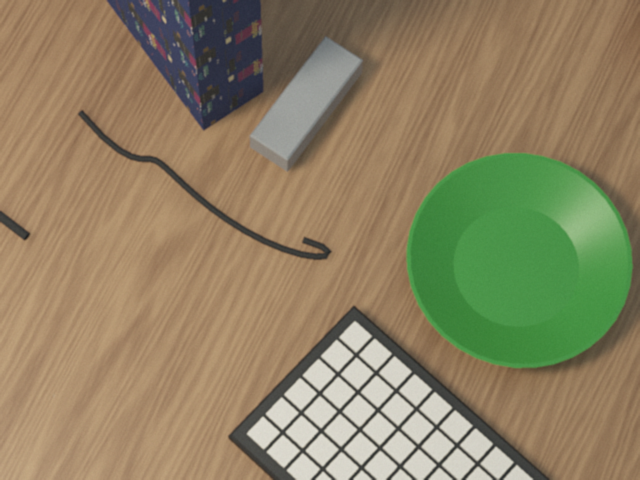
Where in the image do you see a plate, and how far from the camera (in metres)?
(519,260), 1.367 metres

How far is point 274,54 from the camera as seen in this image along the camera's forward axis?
142.0cm

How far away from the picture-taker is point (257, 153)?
1394 mm

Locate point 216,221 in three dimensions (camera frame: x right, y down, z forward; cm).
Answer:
(-7.6, -1.4, 137.7)

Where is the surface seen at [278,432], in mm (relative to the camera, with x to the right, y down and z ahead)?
(-29, 134, 1311)

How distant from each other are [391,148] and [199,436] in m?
0.258

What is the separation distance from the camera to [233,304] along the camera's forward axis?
135.7 centimetres

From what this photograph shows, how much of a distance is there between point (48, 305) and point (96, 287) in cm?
3.7

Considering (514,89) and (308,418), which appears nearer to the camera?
(308,418)

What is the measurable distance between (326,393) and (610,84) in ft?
1.065

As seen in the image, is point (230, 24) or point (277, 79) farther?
point (277, 79)

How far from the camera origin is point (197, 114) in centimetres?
138.2

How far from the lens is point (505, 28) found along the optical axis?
1.430 metres

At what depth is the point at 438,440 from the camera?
51.60 inches

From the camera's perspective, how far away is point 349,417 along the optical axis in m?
1.315

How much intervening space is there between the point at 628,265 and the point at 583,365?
7.8 cm

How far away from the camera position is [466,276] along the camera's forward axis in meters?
1.362

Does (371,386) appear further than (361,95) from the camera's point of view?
No
